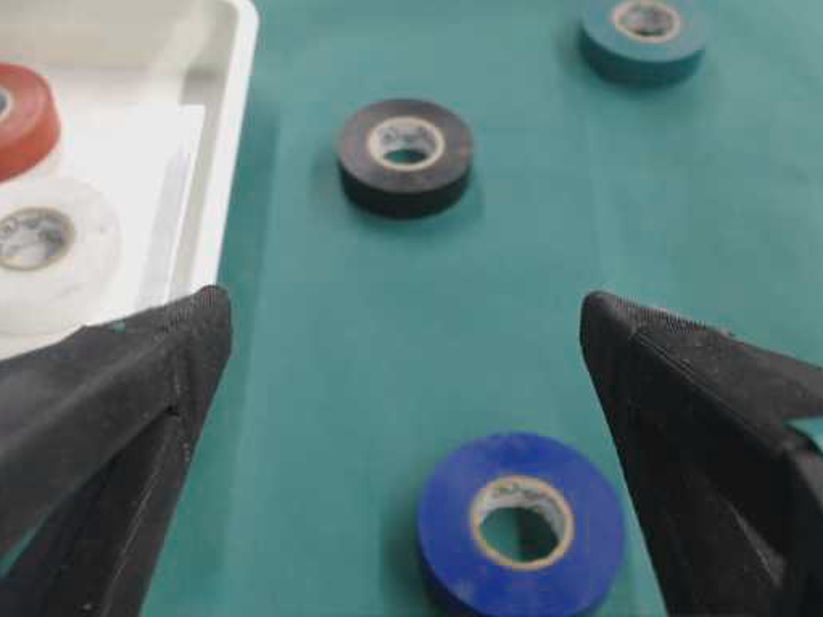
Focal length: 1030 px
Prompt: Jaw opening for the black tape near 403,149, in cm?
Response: 6.3 centimeters

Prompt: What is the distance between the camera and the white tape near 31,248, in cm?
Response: 45.1 centimeters

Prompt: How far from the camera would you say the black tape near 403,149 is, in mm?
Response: 518 millimeters

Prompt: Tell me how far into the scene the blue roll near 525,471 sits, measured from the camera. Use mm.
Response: 383 millimeters

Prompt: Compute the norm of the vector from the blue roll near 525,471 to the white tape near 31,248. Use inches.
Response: 9.3 inches

